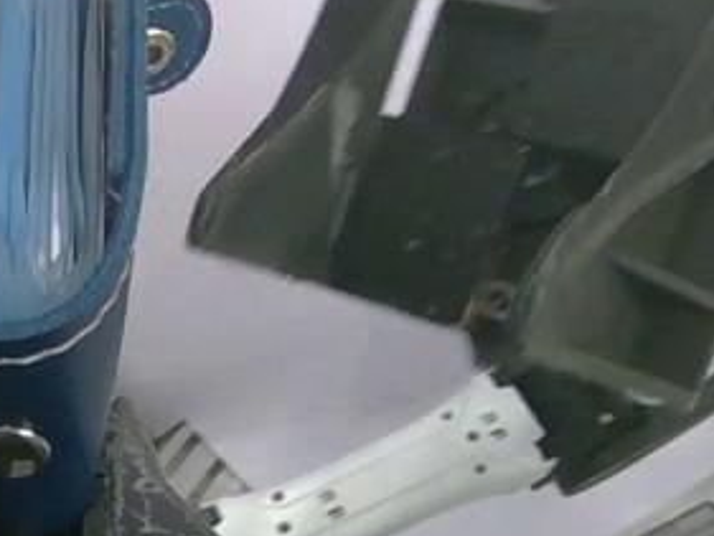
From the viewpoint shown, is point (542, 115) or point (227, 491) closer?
point (542, 115)

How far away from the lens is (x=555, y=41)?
288 mm

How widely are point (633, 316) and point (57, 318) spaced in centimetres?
18.2

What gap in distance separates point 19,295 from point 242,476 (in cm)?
86.0

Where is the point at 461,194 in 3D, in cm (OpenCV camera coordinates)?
(2.4, -1.8, 28.8)

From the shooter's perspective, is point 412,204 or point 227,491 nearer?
point 412,204

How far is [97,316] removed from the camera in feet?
0.27

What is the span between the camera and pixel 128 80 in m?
0.10

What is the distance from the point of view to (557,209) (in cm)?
28.8

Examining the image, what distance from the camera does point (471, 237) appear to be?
28.5cm

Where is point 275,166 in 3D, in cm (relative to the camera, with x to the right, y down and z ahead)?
(-1.8, -2.2, 24.1)

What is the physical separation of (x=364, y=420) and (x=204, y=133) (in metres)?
0.26

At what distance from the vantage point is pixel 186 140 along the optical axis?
83.8 cm

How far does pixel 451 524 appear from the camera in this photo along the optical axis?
89.8 centimetres

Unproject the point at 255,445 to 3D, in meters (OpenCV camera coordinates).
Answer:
(-0.086, 0.147, 0.911)

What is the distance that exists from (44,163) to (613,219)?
153mm

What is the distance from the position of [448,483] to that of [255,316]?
0.30 m

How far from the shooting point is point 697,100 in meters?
0.25

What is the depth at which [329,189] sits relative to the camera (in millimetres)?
274

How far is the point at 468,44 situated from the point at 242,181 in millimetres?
99
